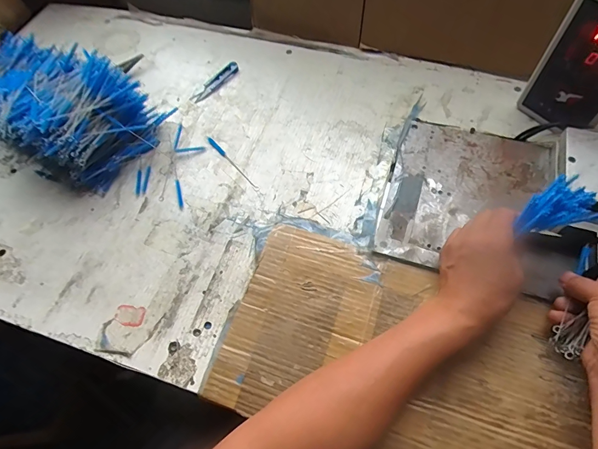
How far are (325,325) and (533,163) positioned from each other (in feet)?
1.20

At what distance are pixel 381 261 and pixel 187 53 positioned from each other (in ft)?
1.76

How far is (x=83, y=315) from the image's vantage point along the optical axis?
443 mm

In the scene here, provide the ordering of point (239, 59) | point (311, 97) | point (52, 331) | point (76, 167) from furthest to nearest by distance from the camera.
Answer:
point (239, 59)
point (311, 97)
point (76, 167)
point (52, 331)

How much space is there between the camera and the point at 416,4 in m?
0.59

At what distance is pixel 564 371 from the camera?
35.9 centimetres

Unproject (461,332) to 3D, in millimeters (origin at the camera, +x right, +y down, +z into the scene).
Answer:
(158, 105, 336)

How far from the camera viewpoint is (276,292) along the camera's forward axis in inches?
16.99

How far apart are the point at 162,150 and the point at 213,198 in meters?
0.13

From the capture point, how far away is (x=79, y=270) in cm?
47.2

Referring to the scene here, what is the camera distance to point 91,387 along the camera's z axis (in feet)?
2.96

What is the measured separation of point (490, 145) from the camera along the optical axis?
49.8cm

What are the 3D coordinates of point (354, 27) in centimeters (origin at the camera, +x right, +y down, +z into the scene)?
(10.0, -35.0, 62.1)

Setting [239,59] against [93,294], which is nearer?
[93,294]

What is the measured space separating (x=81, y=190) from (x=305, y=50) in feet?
1.46

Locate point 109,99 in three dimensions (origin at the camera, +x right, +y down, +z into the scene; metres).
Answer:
(-0.261, -0.172, 0.497)

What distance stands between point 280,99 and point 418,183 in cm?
27.5

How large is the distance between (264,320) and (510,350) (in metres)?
0.28

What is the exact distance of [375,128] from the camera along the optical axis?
0.55 metres

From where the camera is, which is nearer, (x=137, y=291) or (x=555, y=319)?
(x=555, y=319)

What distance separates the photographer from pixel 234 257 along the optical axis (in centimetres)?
46.2

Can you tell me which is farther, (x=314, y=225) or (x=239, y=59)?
(x=239, y=59)

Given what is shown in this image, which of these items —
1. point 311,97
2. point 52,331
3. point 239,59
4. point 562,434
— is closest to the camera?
point 562,434
